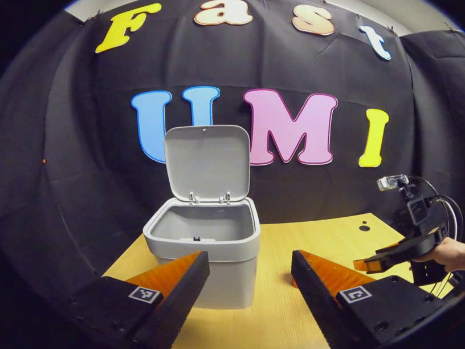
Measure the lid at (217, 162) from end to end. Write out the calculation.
Actual span ~ 19.7 cm
Endpoints: (165, 164), (249, 162)
Span in the image = sqrt((249 - 165)**2 + (164 - 162)**2) = 84 px
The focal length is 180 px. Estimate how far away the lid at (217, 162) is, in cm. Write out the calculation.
Distance = focal length * actual span / span in the image = 180 * 19.7 / 84 = 42.2 cm
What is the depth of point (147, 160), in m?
0.617
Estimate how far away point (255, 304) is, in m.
0.358
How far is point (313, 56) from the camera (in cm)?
53.3
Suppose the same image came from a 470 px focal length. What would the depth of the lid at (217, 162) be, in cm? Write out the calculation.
Distance = focal length * actual span / span in the image = 470 * 19.7 / 84 = 110.2 cm
